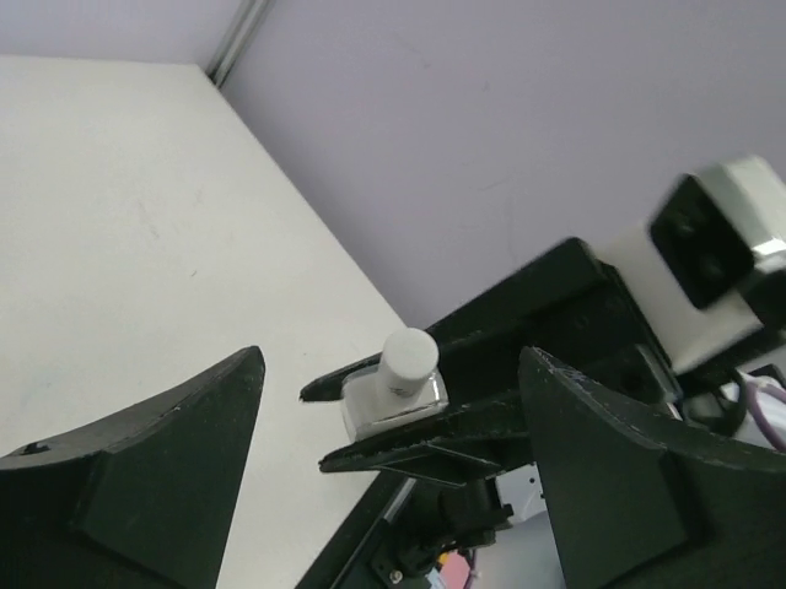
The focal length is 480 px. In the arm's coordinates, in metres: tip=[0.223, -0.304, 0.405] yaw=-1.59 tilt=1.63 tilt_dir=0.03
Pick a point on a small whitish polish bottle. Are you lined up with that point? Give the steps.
Small whitish polish bottle: at (399, 392)
Spot straight below the gripper: (367, 374)
Gap right in the image ~ 0.005 m
Gap up in the image ~ -0.010 m
Image right, in the arm's axes = (cos(yaw), sin(yaw)) = (cos(-1.59), sin(-1.59)) = (-0.019, -1.000)
Image up, in the arm's axes = (-sin(yaw), cos(yaw)) = (1.000, -0.019)
Move = gap right * image right + gap up * image up = 0.005 * (-0.019, -1.000) + (-0.010) * (1.000, -0.019) = (-0.010, -0.005) m
New position = tip + move = (0.223, -0.304) + (-0.010, -0.005) = (0.213, -0.309) m
Distance to move = sqrt((-0.010)**2 + (-0.005)**2) = 0.011 m
Lined up (within 0.02 m)? 0.011 < 0.02, so yes
